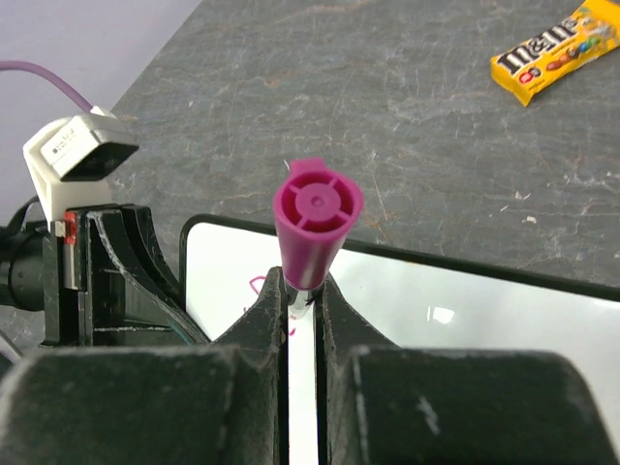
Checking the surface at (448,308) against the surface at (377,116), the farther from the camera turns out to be the surface at (377,116).
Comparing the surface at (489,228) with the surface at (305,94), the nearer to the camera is the surface at (489,228).
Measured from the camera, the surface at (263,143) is 45.8 centimeters away.
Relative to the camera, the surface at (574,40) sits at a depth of 36.3 centimeters.
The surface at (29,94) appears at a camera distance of 54.9 centimeters.
